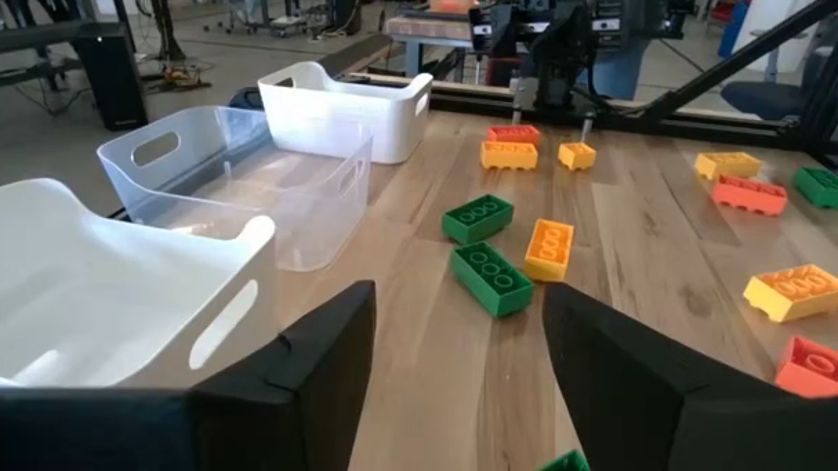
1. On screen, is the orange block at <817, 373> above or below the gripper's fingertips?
Below
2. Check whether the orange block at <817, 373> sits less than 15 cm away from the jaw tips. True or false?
False
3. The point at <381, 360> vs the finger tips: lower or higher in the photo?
Lower
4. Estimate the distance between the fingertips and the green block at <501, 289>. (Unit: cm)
Roughly 21.3 cm
